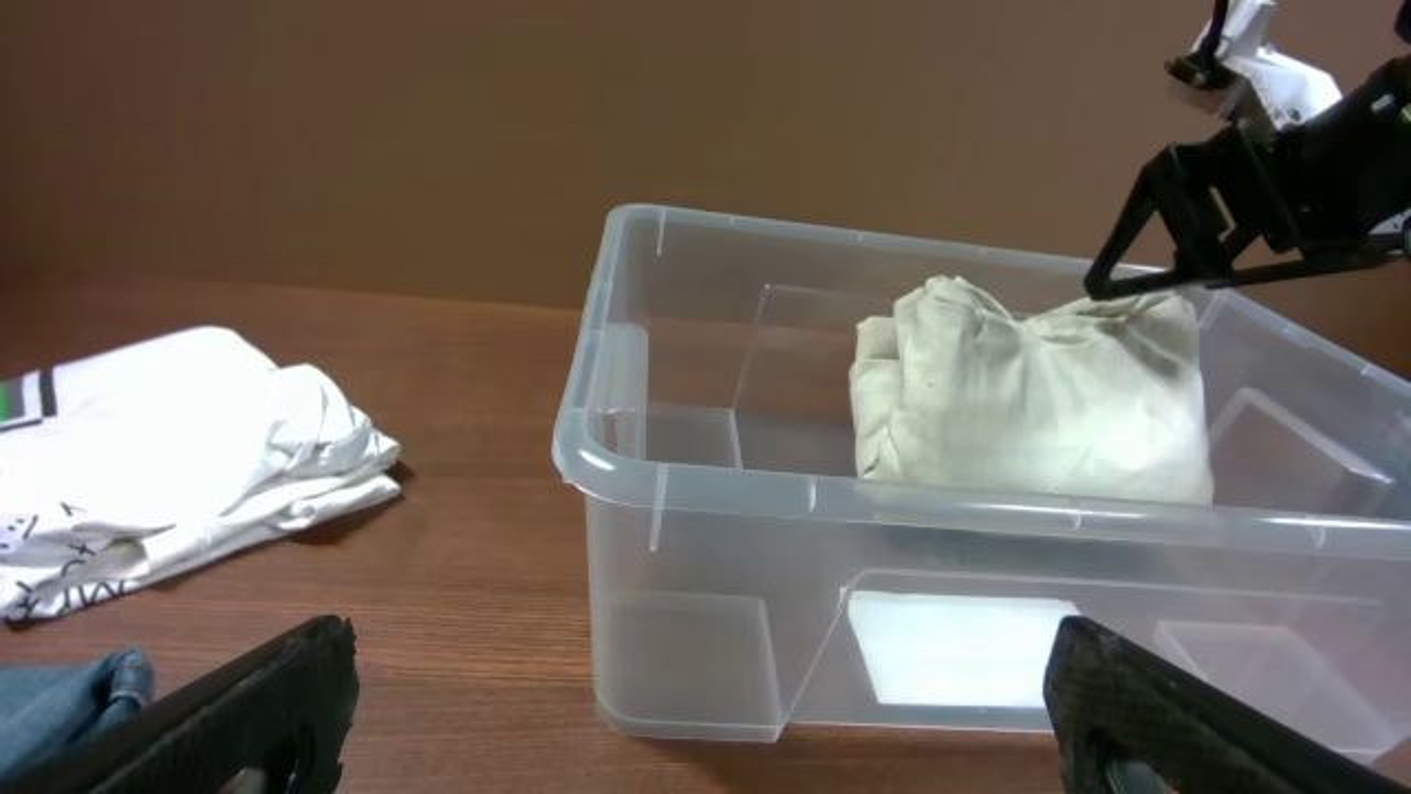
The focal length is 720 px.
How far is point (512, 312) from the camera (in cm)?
58.5
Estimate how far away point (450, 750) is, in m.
0.26
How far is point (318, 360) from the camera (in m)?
0.48
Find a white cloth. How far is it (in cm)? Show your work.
Position in the image: (1046, 404)
Endpoints: (849, 376), (1201, 399)
Size in the image = √((1201 − 849)² + (399 − 376)²) = 353 px
Actual size ≈ 19.2 cm
Distance = focal length × actual size / size in the image = 720 × 19.2 / 353 = 39.2 cm
